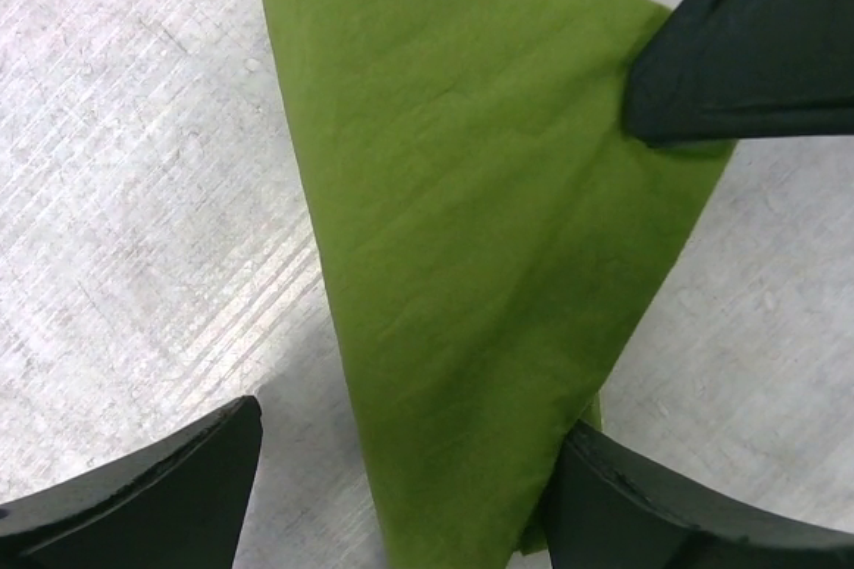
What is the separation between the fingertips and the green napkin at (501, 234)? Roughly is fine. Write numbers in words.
Two inches.

